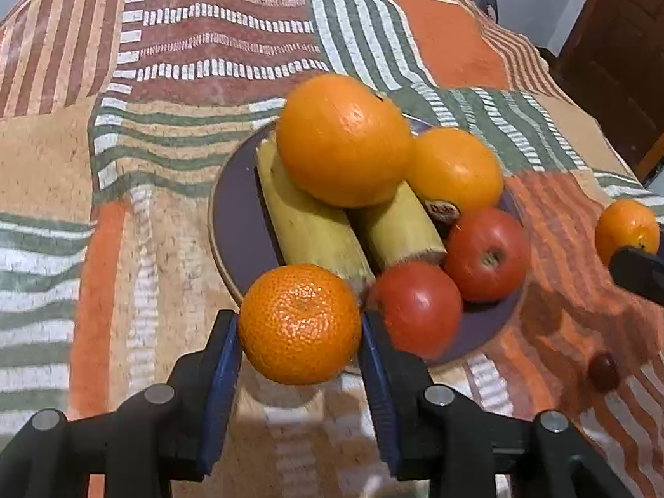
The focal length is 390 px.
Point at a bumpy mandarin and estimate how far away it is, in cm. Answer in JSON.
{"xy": [299, 324], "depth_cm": 10.1}
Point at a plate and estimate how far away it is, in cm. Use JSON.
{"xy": [238, 218], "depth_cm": 20.8}
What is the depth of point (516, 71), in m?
0.395
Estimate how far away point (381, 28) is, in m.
0.375
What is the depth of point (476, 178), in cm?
20.4
